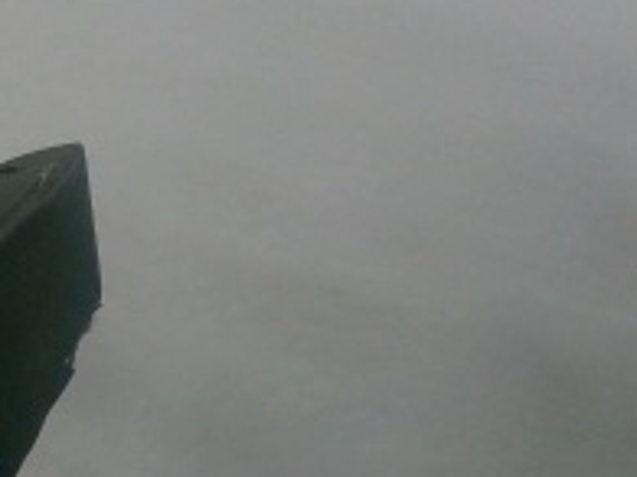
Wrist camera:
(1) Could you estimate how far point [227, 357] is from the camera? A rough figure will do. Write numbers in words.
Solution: one hundred twenty-eight millimetres
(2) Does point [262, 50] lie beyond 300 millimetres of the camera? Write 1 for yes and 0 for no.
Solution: 0
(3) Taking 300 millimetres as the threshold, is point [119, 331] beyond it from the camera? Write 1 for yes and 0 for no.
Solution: 0
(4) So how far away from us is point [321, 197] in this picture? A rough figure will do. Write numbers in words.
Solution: one hundred forty millimetres
